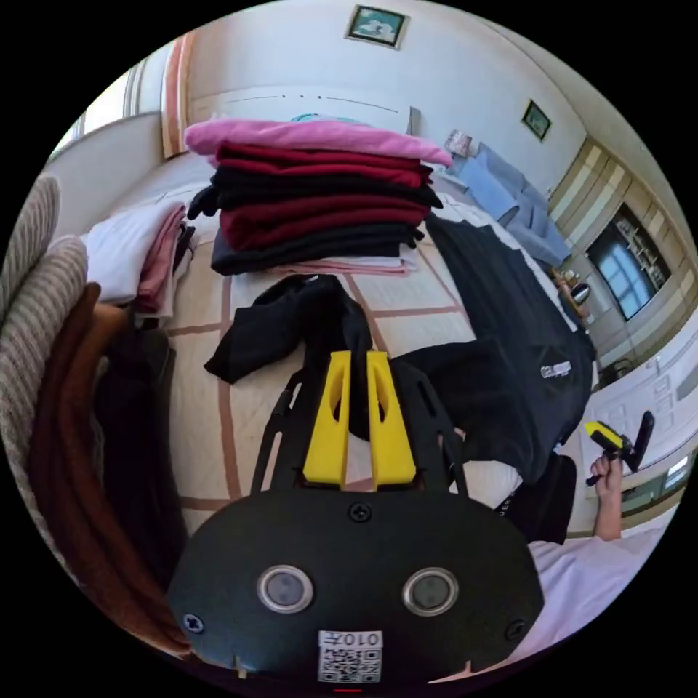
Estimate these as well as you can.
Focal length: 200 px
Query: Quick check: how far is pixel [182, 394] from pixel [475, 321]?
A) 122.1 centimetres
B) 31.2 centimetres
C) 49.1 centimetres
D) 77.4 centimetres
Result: C
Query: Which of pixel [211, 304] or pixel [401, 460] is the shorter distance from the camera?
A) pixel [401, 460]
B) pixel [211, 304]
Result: A
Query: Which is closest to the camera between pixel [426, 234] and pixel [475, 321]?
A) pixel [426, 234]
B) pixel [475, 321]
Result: B
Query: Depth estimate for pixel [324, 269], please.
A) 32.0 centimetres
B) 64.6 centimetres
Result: A
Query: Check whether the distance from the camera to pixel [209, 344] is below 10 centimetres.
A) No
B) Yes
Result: A
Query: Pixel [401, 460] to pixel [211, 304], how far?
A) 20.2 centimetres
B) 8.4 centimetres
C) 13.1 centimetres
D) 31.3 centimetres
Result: D
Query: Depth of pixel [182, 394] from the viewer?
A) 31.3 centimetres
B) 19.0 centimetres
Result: B
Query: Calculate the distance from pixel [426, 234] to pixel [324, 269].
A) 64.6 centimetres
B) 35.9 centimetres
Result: B
